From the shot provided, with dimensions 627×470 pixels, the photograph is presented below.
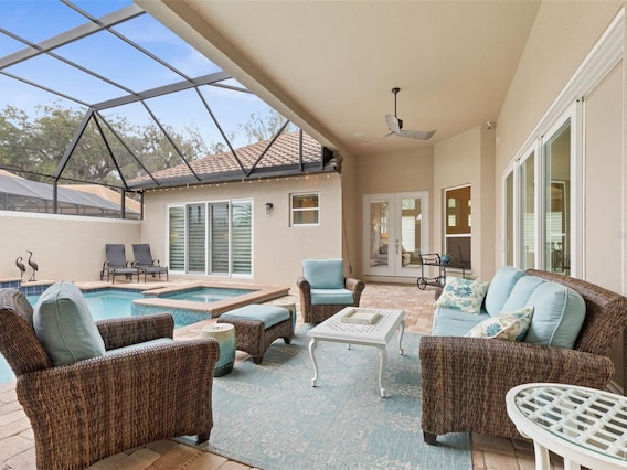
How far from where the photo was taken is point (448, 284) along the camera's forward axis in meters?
3.54

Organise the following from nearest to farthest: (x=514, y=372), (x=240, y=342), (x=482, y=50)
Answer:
(x=514, y=372) < (x=240, y=342) < (x=482, y=50)

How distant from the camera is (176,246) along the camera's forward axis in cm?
924

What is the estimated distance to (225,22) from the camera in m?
3.21

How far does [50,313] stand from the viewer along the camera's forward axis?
1.45 m

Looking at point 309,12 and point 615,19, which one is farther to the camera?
point 309,12

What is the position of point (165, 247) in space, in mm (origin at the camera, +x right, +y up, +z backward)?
(-4371, -376, -9278)

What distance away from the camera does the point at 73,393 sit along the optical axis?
1429mm

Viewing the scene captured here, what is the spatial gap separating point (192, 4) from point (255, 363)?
337cm

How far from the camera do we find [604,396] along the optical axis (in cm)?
119

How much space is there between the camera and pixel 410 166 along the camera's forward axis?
26.4 ft

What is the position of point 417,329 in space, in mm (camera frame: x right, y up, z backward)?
(1304, -1186, -4067)

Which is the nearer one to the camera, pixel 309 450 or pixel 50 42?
pixel 309 450

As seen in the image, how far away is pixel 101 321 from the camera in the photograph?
214cm

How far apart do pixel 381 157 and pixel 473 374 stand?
723cm

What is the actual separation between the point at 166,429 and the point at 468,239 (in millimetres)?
6847

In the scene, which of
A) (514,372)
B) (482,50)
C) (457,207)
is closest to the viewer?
(514,372)

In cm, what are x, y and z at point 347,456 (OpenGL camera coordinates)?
(18, -117, -170)

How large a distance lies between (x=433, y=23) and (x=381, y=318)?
9.82 feet

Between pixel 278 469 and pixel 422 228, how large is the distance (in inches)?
280

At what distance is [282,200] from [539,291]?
6358 millimetres

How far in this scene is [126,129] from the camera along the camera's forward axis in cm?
758

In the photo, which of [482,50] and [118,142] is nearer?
[482,50]
